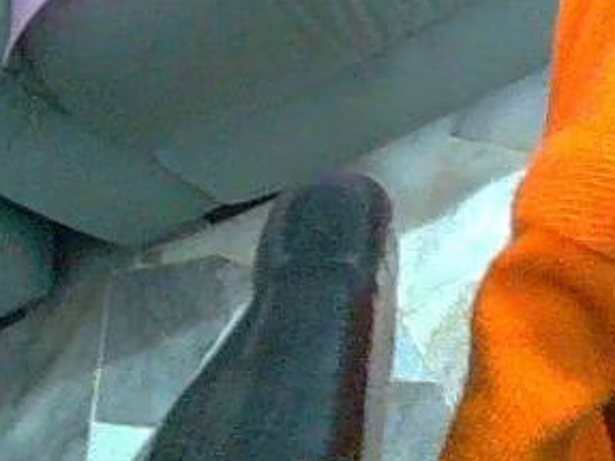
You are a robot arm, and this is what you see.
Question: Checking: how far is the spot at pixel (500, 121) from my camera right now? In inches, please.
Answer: about 41.2in

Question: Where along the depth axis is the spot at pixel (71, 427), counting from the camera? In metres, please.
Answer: about 1.119m

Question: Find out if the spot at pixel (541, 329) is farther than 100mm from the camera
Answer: nope

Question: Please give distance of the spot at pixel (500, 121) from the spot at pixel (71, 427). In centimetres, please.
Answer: about 64.5cm

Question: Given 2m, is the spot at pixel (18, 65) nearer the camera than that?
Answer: yep

